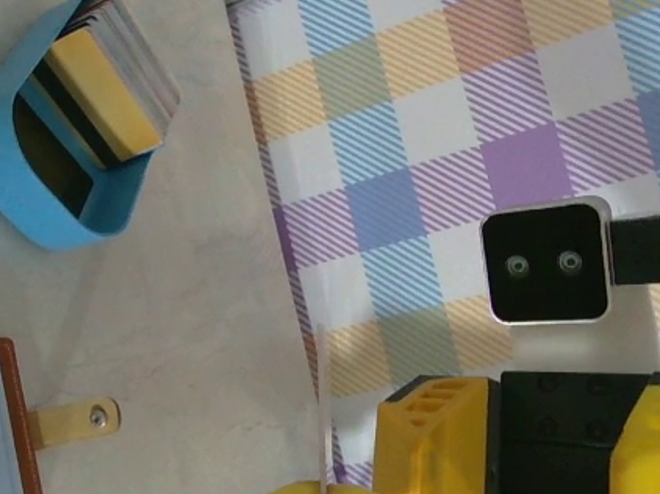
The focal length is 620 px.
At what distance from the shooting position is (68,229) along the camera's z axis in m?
0.345

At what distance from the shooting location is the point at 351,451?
79.0 cm

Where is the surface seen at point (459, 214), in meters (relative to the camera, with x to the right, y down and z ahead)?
(0.159, -0.039, 0.765)

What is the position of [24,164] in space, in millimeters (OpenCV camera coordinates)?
(-157, -42, 315)

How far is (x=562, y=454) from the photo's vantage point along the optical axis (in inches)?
8.05

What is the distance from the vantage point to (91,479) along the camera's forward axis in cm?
35.5

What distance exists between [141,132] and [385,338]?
0.461 meters

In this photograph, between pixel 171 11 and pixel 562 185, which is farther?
pixel 562 185

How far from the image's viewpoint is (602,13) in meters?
0.725

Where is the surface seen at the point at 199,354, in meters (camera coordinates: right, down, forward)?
(-0.109, 0.090, 0.508)

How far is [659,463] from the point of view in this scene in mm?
130

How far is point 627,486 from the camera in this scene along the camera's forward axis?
128mm

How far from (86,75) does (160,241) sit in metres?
0.150

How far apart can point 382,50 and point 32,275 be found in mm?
573

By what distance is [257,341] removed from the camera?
2.035 feet

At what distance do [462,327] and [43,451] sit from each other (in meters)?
0.537

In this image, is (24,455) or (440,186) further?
(440,186)

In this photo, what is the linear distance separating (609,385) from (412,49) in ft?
2.158

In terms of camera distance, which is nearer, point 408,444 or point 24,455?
point 408,444

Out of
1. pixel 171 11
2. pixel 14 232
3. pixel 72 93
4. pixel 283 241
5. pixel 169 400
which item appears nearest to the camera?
pixel 14 232

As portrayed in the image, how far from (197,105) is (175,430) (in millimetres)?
340

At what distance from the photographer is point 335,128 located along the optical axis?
818 mm

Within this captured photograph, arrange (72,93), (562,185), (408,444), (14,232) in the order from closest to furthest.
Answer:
(408,444)
(14,232)
(72,93)
(562,185)
